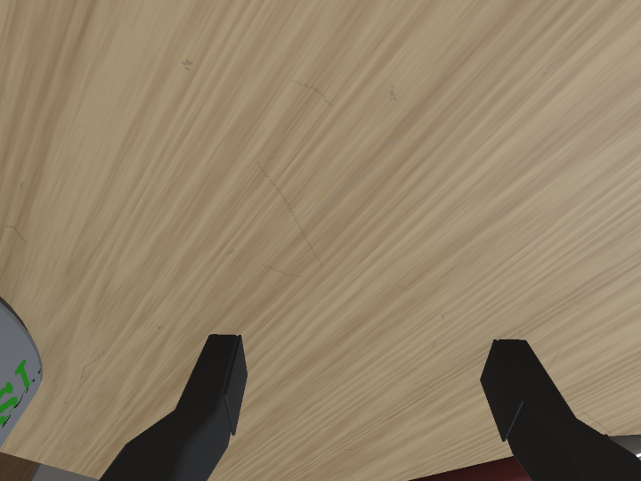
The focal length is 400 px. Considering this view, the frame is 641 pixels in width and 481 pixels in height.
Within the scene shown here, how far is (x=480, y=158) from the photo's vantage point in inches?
2.92

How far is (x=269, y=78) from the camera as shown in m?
0.066

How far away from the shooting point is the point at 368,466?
0.478 feet

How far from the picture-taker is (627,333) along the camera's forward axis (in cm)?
10.2

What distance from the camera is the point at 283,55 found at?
64mm

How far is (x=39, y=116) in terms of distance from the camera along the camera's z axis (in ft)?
0.230

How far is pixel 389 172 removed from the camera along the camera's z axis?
76mm

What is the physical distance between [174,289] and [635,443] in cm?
14.6

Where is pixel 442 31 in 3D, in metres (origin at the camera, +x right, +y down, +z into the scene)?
(0.019, -0.032, 0.062)

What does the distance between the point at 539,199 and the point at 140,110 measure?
0.077m

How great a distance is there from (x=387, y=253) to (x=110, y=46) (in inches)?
2.51

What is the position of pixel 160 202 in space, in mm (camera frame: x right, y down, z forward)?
(-32, -8, 80)

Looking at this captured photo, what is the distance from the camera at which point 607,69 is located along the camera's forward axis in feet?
0.213

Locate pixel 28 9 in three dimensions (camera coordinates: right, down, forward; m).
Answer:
(-0.044, -0.035, 0.060)

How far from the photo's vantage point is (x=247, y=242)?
8.6cm
